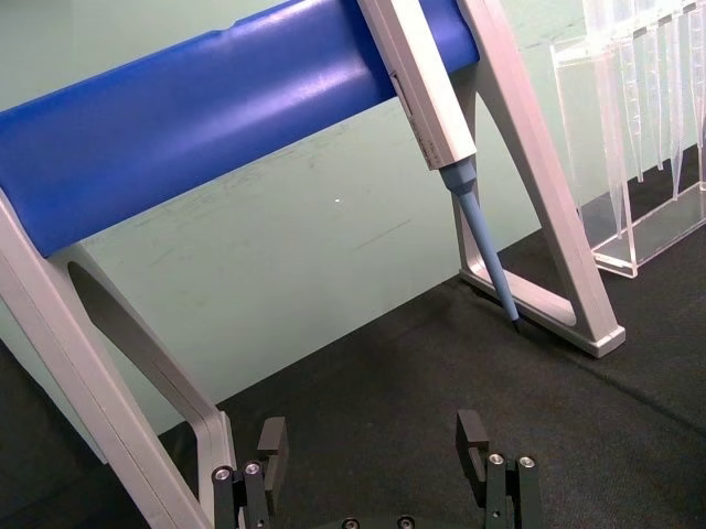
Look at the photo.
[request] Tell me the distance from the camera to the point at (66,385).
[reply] 22.0 centimeters
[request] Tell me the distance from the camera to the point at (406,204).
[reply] 78.0 centimeters
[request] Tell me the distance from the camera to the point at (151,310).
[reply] 68.9 centimeters
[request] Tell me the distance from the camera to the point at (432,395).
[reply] 32.6 centimeters
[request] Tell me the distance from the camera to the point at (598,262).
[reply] 37.8 centimeters
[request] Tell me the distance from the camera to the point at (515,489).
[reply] 14.6 centimeters
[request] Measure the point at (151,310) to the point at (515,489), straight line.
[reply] 66.1 centimeters
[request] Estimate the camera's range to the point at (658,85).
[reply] 38.8 centimeters
